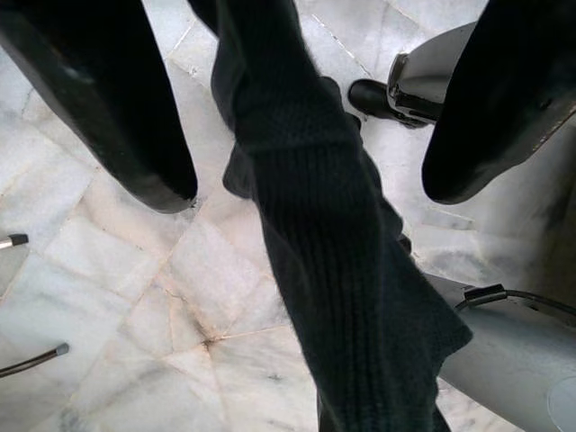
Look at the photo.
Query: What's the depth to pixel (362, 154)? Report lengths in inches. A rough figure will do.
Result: roughly 3in
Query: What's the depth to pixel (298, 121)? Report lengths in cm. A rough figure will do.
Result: roughly 7cm
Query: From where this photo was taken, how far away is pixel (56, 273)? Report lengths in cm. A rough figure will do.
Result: roughly 89cm
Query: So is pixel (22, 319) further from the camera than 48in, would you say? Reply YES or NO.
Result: NO
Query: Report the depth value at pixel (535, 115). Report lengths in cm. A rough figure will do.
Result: roughly 6cm
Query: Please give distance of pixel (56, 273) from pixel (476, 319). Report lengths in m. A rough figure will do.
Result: roughly 0.95m
